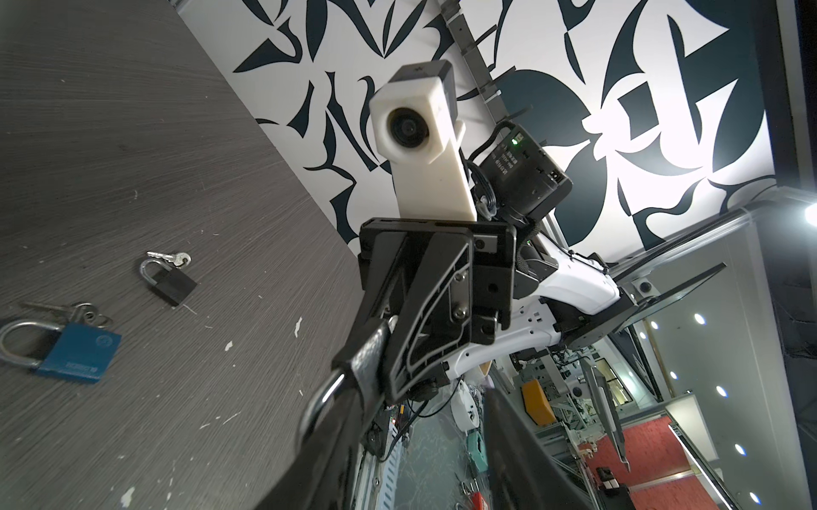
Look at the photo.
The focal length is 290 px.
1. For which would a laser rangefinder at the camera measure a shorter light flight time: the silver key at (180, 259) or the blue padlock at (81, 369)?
the blue padlock
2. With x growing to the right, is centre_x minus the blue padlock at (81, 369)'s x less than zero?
no
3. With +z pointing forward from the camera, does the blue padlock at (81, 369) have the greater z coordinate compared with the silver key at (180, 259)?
no
